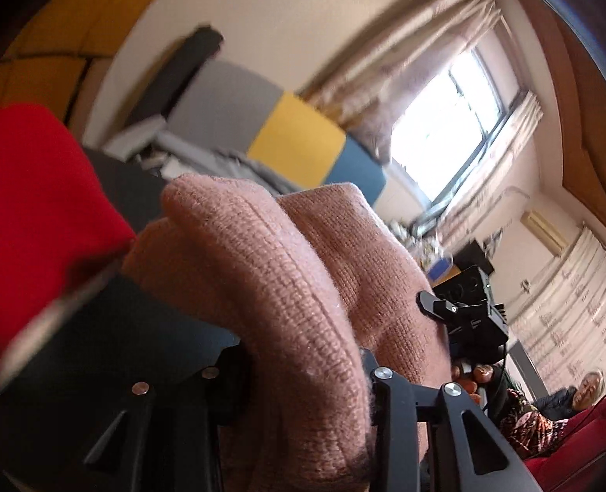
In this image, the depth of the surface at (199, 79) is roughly 747 mm.
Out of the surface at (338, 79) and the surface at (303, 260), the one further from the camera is the surface at (338, 79).
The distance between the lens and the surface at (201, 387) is 65 mm.
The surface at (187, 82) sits 759 mm from the camera.
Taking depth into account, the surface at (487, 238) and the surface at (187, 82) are 2400 mm apart.
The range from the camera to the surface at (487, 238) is 1686 mm.
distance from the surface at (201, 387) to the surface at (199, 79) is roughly 1080 mm
